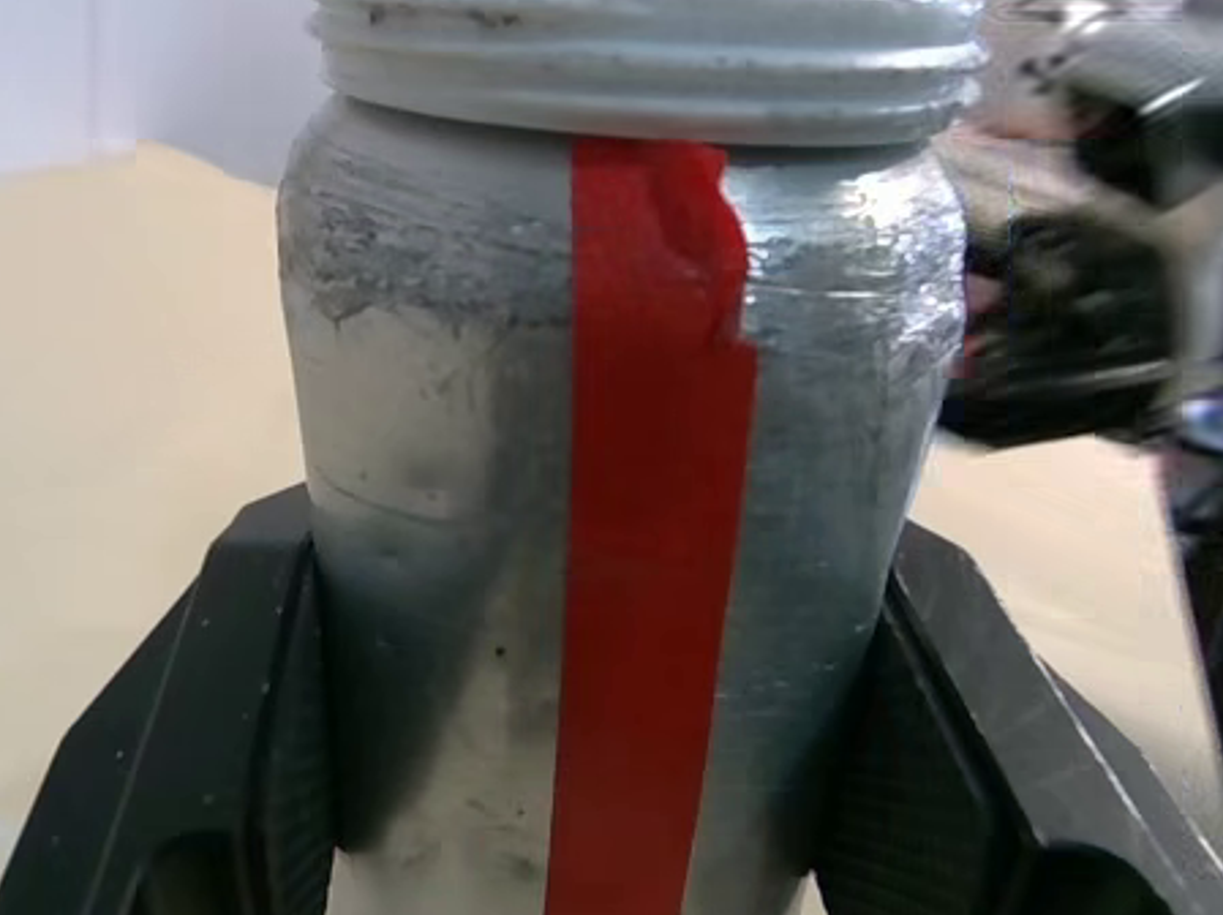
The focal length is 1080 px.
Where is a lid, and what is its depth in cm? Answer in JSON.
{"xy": [543, 36], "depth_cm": 5.7}
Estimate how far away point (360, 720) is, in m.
0.077
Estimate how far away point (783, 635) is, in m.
0.066
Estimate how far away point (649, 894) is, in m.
0.074
